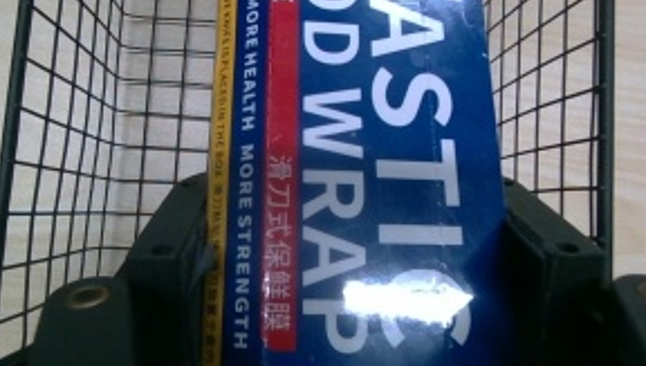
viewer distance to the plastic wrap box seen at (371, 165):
3.2 inches
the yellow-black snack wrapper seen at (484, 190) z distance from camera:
not in view
